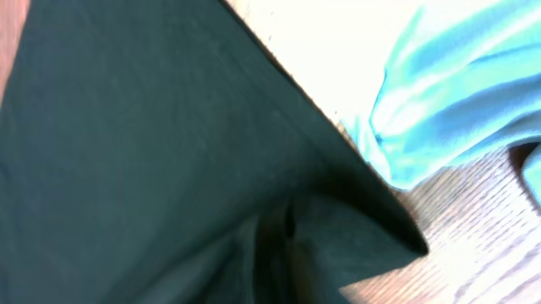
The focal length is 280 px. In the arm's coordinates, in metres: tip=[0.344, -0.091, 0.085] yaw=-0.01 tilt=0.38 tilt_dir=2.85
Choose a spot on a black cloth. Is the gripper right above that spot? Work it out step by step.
Black cloth: pixel (192, 194)
Going straight down, the gripper lands at: (320, 161)
Gap right in the image ≈ -0.106 m
Gap up in the image ≈ -0.044 m
Image right, in the arm's axes = (cos(yaw), sin(yaw)) = (cos(-0.01), sin(-0.01)) = (1.000, -0.010)
Image up, in the arm's axes = (-sin(yaw), cos(yaw)) = (0.010, 1.000)
Move = gap right × image right + gap up × image up = -0.106 × (1.000, -0.010) + (-0.044) × (0.010, 1.000) = (-0.106, -0.043) m
New position = tip + move = (0.344, -0.091) + (-0.106, -0.043) = (0.238, -0.134) m
Distance to move = √((-0.106)² + (-0.043)²) = 0.114 m
Lined up (within 0.02 m)? 0.114 ≥ 0.02, so no
